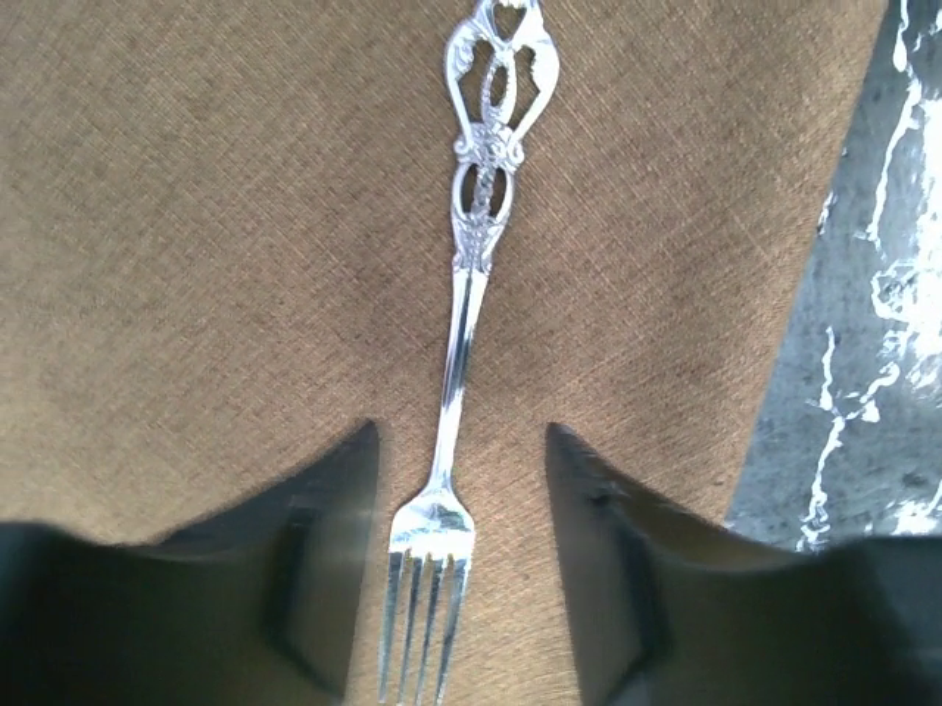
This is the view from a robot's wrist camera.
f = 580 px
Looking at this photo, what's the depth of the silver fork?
18.7 cm.

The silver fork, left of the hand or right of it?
Left.

